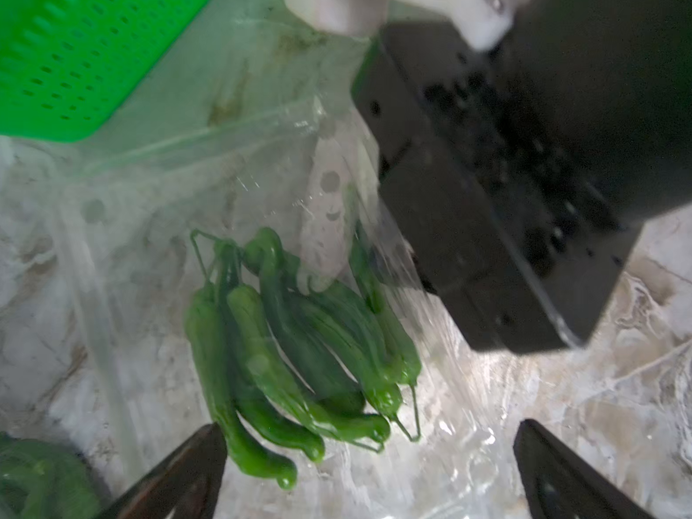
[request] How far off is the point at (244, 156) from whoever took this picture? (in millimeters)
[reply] 198
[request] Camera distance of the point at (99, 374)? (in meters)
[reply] 0.221
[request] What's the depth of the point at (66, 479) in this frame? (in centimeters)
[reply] 22.0
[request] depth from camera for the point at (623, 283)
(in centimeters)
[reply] 16.6
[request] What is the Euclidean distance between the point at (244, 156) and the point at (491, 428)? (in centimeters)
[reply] 22.9
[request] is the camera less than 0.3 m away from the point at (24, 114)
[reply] yes
